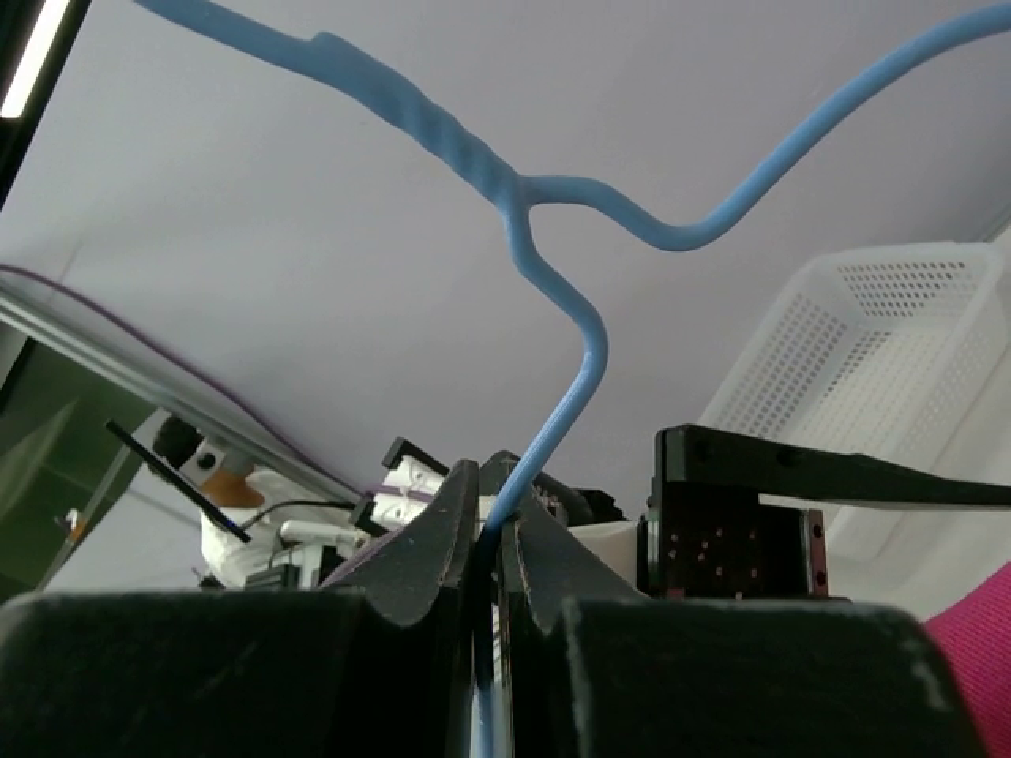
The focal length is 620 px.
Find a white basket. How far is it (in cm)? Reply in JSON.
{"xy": [869, 359], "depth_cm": 74.4}
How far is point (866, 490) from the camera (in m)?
0.222
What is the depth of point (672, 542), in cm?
23.4
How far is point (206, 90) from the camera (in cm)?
66.7
